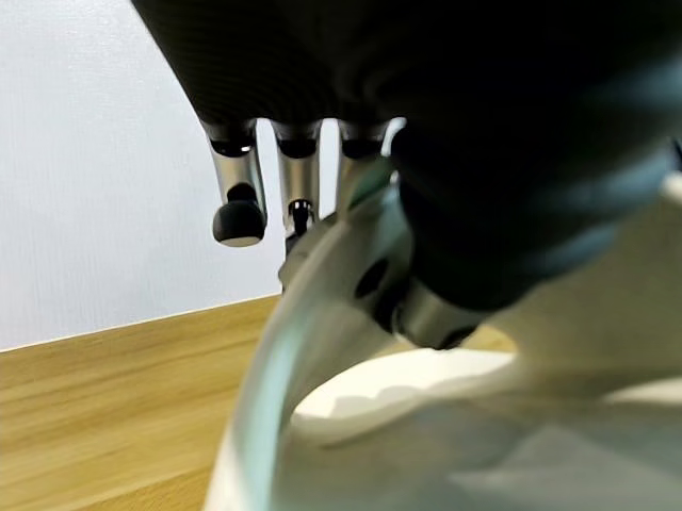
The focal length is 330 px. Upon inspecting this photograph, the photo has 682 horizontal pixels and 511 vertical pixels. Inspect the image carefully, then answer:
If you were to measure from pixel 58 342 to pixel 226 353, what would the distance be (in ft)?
0.179

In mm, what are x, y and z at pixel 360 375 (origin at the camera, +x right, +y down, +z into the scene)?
(4, 35, 117)

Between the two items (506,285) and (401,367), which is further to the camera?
(401,367)

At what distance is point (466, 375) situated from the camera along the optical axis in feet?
0.417

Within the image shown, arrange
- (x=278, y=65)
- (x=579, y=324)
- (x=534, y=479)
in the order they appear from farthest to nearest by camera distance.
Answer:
(x=579, y=324)
(x=534, y=479)
(x=278, y=65)

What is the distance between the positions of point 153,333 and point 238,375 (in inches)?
1.30

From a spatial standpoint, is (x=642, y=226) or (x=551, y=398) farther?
(x=551, y=398)

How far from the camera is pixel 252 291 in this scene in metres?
0.176

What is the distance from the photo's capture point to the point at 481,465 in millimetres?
78

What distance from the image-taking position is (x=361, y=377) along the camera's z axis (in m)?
0.117

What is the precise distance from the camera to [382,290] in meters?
0.094

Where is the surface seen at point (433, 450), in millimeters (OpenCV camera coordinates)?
(27, 56, 107)

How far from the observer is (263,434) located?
3.91 inches

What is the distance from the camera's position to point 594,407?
0.110m

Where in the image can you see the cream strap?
(321,352)

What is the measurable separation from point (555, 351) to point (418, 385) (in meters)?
0.049

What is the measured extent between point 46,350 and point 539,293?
16.3 cm

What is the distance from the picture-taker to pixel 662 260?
0.088m
